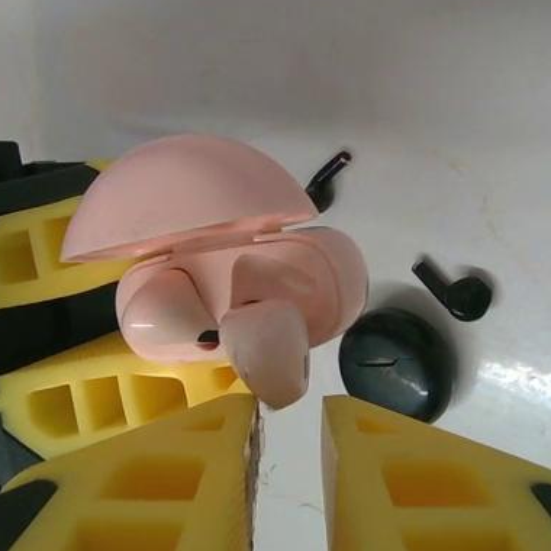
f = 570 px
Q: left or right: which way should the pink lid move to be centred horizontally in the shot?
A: right
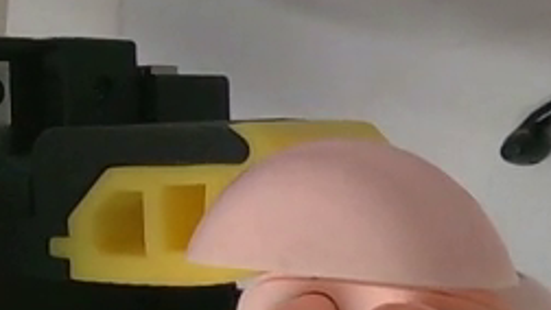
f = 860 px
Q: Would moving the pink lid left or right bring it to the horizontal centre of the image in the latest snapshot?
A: left
